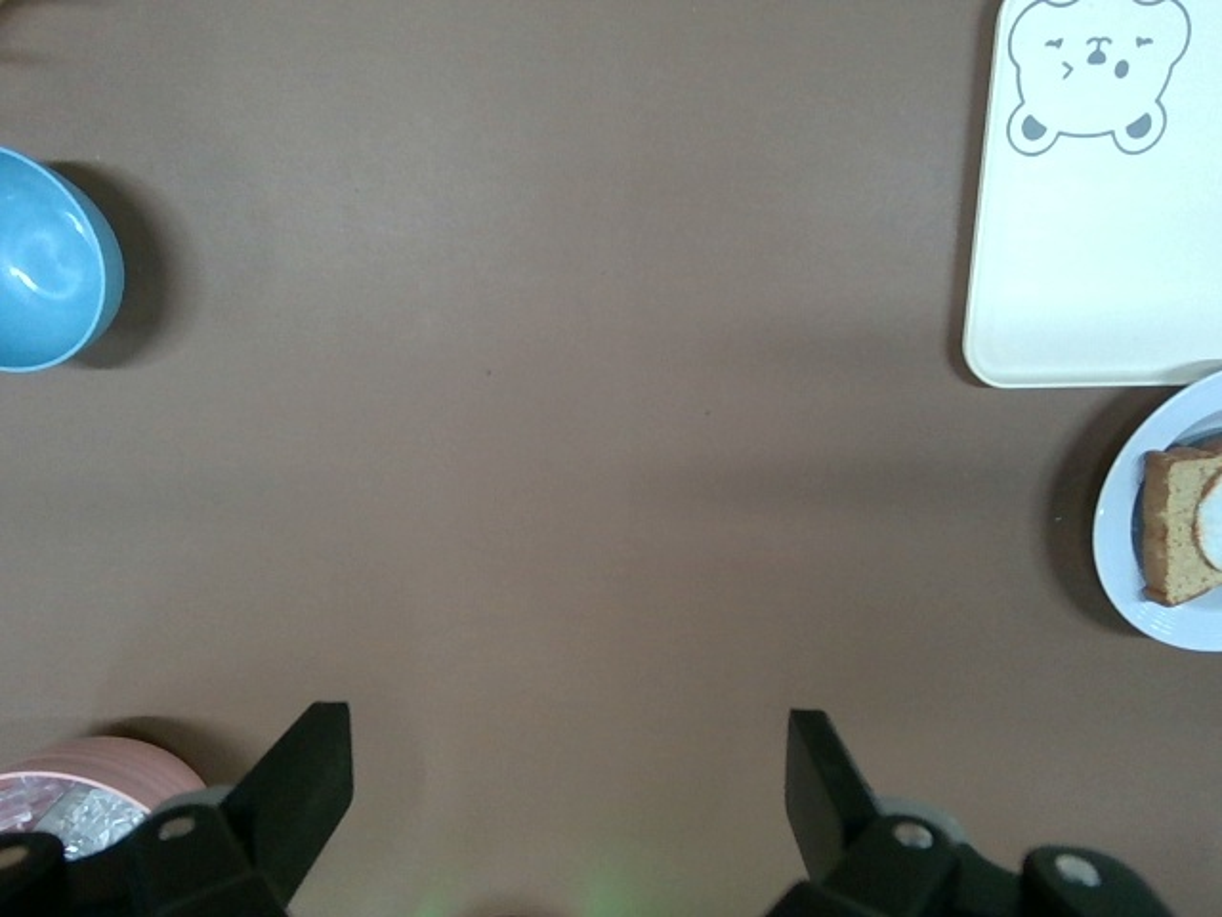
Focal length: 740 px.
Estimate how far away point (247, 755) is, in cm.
59.1
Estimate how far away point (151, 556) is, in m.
0.548
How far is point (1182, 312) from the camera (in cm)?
51.1
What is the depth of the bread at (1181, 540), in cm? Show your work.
Real size ≈ 11.2 cm
Opposite edges: (1181, 447), (1181, 602)
Size in the image = 602 - 447 = 155 px
Distance = focal length · real size / size in the image = 740 · 11.2 / 155 = 53.5 cm
